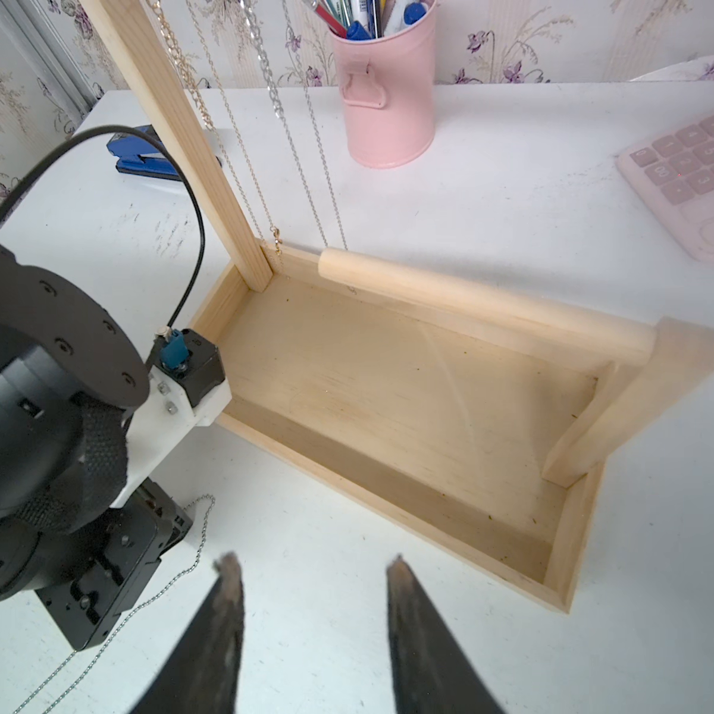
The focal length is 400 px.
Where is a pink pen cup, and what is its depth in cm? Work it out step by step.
Pixel: (384, 68)
Endpoints: (341, 94), (433, 79)
Span in pixels = √((433 − 341)² + (94 − 79)²) = 93 px
Actual span ≈ 8.3 cm
Depth = focal length × actual span ÷ span in pixels = 400 × 8.3 ÷ 93 = 35.7 cm
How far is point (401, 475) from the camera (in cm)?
27.6
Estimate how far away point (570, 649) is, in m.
0.218
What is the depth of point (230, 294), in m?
0.362
